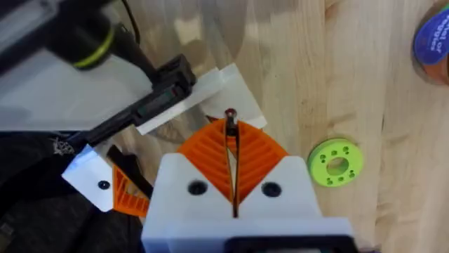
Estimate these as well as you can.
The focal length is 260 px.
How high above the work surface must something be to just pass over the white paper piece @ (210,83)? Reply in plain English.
Measured up from the work surface, the highest point of the white paper piece @ (210,83) is at 7.5 in.

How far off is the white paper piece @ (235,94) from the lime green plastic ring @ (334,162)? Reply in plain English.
The lime green plastic ring @ (334,162) and the white paper piece @ (235,94) are 12.3 in apart.

